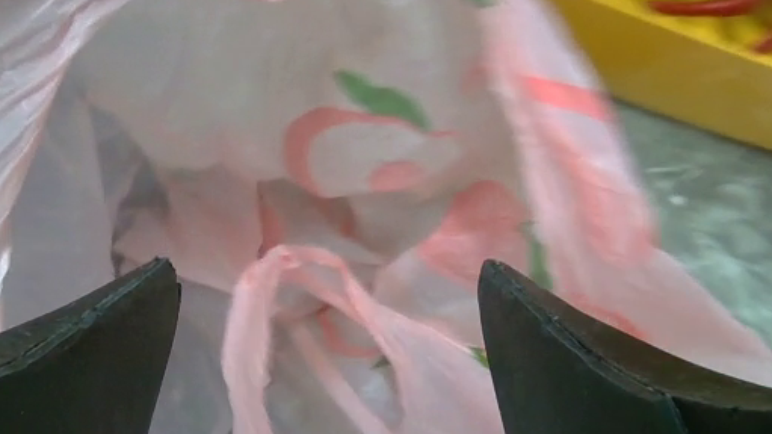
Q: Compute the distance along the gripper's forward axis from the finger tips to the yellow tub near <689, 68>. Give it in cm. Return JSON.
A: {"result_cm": 12.3}
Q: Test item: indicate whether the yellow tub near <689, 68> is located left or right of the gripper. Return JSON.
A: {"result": "right"}
